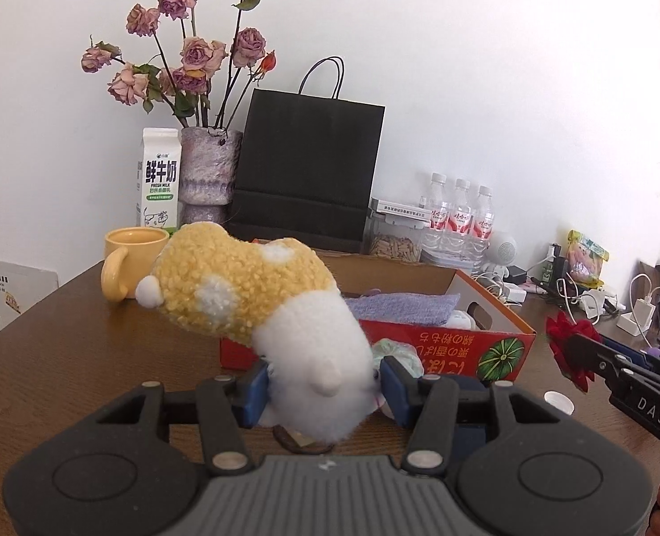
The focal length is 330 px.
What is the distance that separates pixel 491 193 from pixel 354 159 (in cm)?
35.4

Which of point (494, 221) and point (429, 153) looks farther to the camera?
point (494, 221)

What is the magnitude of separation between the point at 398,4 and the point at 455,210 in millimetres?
524

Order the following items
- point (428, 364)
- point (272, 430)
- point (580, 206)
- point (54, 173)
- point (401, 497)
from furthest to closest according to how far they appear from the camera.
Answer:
point (580, 206) → point (54, 173) → point (428, 364) → point (272, 430) → point (401, 497)

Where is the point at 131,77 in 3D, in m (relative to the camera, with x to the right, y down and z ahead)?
(-0.326, -0.319, 0.411)

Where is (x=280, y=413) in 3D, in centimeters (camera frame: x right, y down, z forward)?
(-2.0, 5.9, 12.6)

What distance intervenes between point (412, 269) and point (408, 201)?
0.903ft

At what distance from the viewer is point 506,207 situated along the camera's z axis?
756mm

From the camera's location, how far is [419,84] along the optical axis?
2.160ft

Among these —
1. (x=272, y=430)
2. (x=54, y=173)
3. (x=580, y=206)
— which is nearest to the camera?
(x=272, y=430)

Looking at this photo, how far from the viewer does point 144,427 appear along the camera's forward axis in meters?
0.065

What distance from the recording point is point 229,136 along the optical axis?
1.868 feet

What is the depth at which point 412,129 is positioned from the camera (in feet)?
2.265

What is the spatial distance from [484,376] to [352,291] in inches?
10.00

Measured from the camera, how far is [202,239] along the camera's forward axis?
0.142 m

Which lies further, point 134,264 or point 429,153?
point 429,153

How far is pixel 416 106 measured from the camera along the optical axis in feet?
2.211

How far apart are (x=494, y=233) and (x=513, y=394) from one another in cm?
75.7

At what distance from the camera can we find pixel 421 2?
0.591 meters

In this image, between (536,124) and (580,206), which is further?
(580,206)

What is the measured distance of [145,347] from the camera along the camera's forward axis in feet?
0.979

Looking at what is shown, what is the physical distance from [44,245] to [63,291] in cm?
56.4

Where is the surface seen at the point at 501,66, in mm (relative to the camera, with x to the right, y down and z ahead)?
(432, -514, 647)
